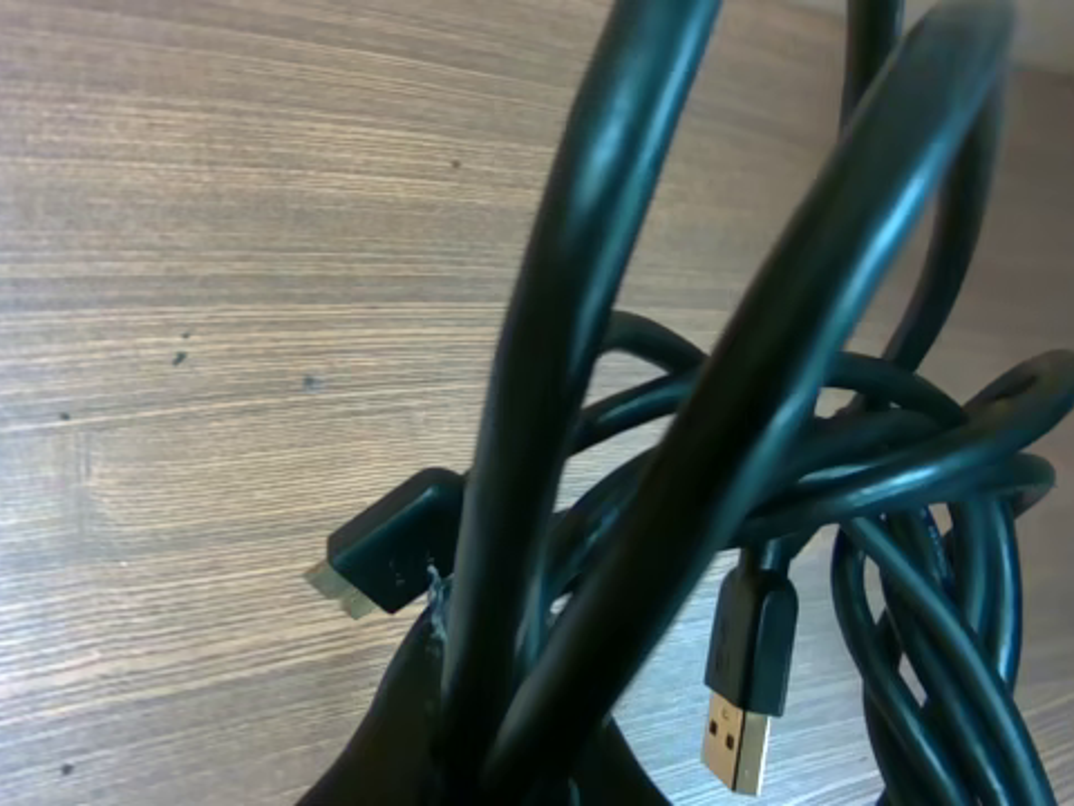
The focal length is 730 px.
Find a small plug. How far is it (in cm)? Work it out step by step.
Position in the image: (755, 616)
Endpoints: (705, 671), (787, 684)
Apparent size = sqrt((787 - 705)**2 + (684 - 671)**2) = 83 px
True size ~ 1.2 cm
Depth = focal length * true size / apparent size = 730 * 1.2 / 83 = 10.6 cm
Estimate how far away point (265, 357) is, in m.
0.312
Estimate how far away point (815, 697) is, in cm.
39.5
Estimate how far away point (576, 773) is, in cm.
5.9
